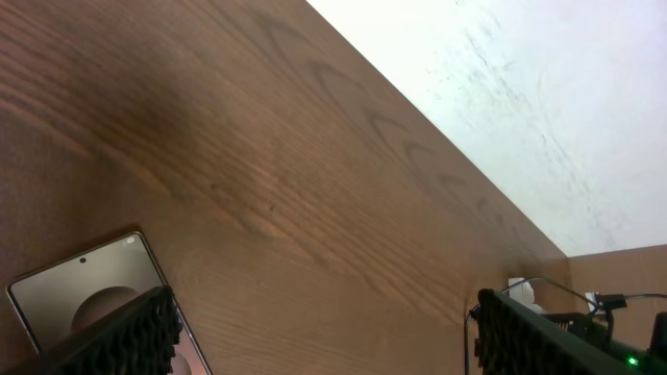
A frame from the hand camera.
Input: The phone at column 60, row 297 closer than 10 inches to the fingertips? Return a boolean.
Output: True
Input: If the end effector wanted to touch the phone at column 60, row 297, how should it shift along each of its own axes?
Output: Left 6.9 inches, then down 3.3 inches, then forward 3.5 inches
